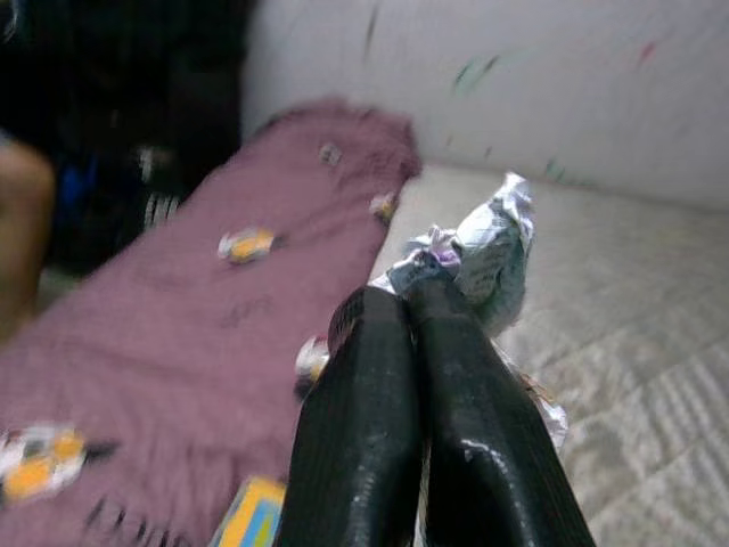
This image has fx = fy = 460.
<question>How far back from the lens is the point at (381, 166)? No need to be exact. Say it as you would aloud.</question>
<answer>one thousand one hundred ninety-four millimetres</answer>
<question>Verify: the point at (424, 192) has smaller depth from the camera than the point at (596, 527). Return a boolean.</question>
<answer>false</answer>
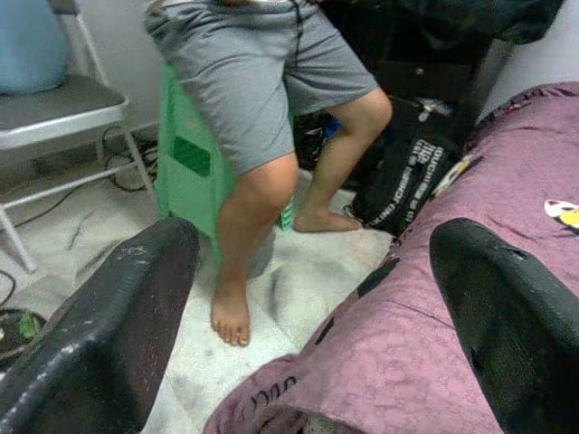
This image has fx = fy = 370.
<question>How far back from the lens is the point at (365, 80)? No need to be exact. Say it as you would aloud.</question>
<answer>nine hundred sixteen millimetres</answer>
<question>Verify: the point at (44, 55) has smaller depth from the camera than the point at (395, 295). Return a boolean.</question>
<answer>false</answer>
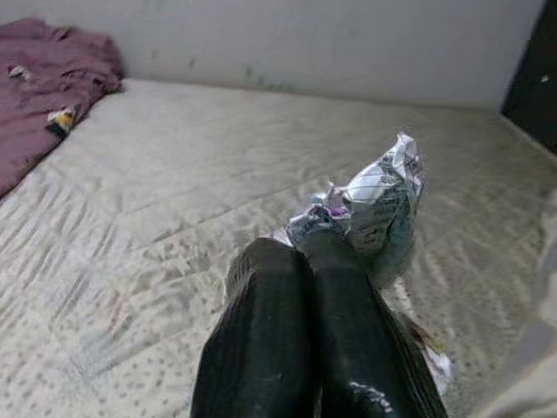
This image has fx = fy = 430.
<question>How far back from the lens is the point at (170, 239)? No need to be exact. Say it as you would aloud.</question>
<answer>seven hundred ten millimetres</answer>
